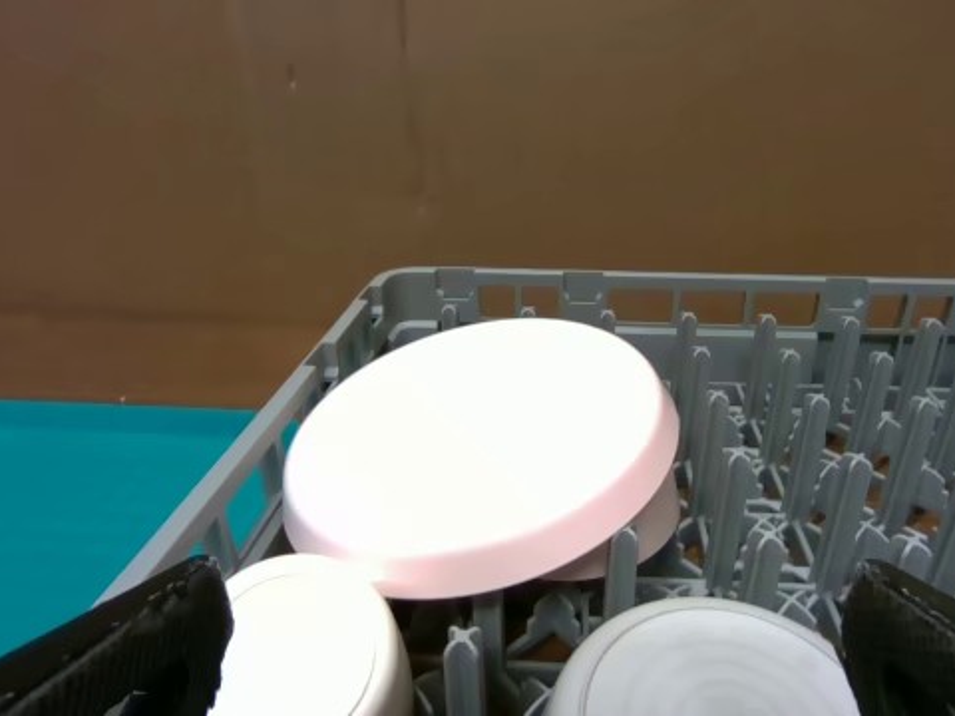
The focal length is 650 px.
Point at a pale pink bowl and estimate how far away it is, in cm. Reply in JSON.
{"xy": [480, 456], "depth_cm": 27.2}
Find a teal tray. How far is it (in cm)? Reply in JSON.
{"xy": [46, 484], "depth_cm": 40.7}
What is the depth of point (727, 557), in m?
0.309
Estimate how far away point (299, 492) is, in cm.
26.0
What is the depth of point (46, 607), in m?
0.318
